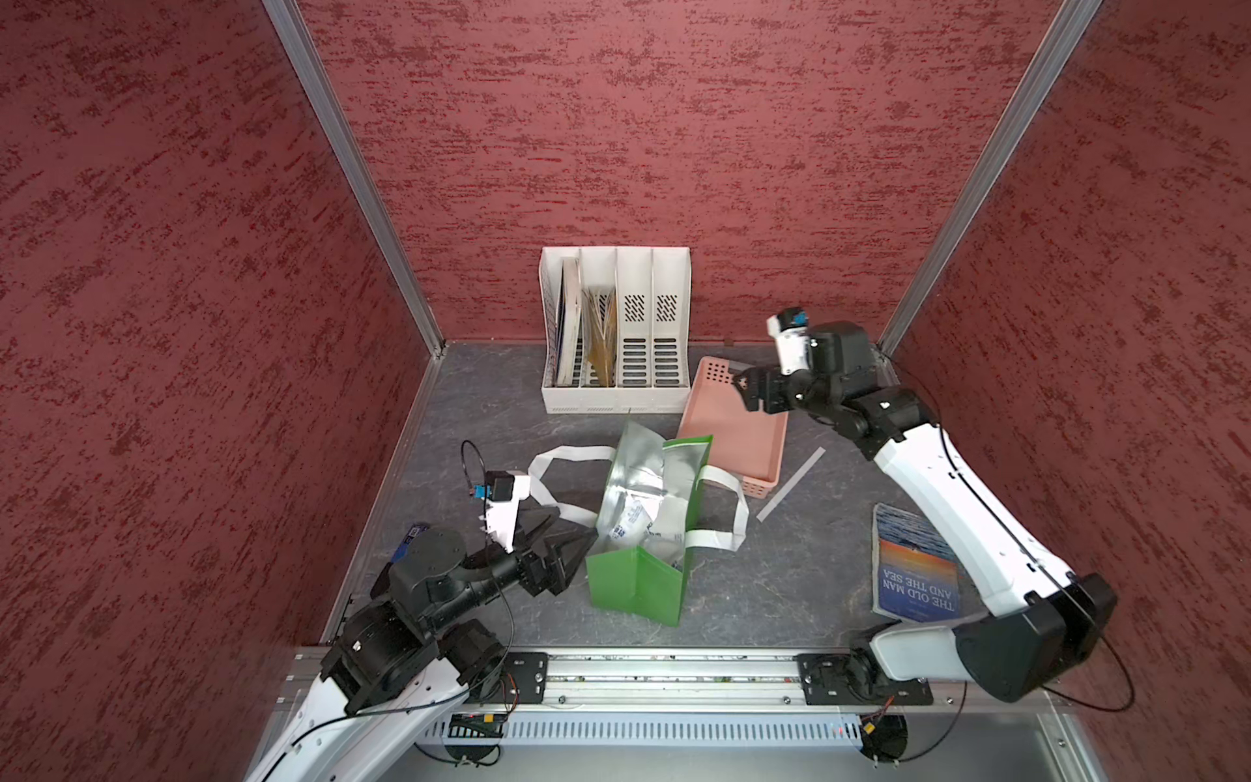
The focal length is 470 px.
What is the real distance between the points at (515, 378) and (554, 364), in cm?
13.4
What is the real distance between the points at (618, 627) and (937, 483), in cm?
57.4
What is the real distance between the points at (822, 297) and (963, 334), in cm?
30.8
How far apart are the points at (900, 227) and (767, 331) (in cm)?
55.1
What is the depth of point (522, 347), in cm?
122.4
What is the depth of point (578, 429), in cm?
106.2
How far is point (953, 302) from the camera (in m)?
1.027
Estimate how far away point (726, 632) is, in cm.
80.4
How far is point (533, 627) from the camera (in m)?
0.807
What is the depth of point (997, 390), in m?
0.892
